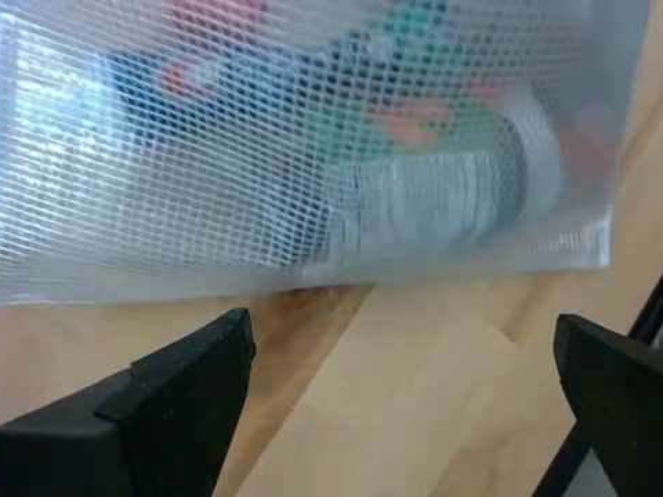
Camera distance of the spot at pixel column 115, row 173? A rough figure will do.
Maybe 6 in.
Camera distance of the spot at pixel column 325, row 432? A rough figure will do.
Maybe 8 in.
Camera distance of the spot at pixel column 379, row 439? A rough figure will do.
Maybe 8 in.
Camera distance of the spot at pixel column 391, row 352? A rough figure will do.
Maybe 9 in.
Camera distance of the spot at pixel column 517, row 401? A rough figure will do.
Maybe 9 in.
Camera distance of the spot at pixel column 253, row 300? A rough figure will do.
Maybe 8 in.
